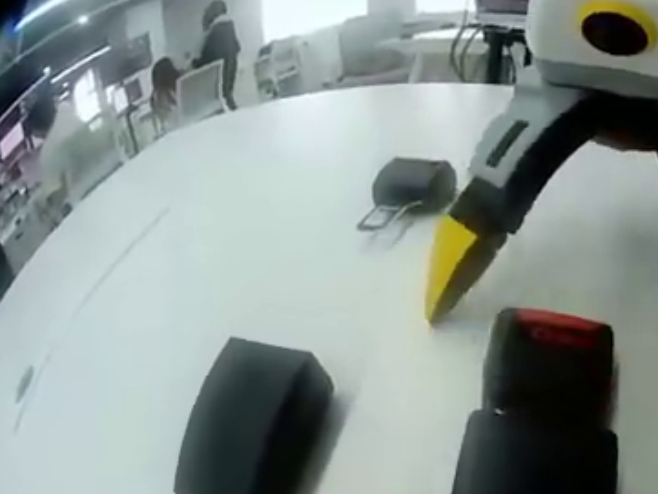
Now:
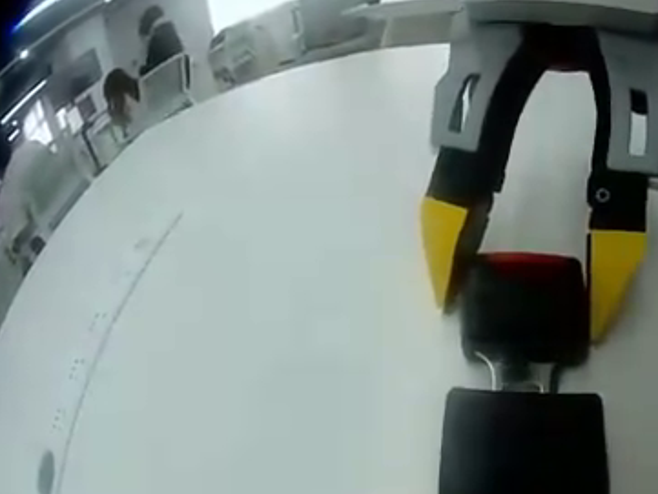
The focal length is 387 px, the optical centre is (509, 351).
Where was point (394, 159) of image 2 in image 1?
[322, 178]
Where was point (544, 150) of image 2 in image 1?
hidden
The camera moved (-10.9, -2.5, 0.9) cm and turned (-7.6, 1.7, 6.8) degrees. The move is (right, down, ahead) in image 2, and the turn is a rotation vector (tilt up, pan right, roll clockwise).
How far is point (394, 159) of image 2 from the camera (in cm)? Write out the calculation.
In image 1: (322, 178)
Lens distortion: too large to triangulate
Depth by eye ≈ 25.6 cm
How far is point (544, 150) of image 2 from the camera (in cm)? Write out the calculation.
In image 1: hidden, so can't triangulate
Depth by eye ≈ 26.4 cm
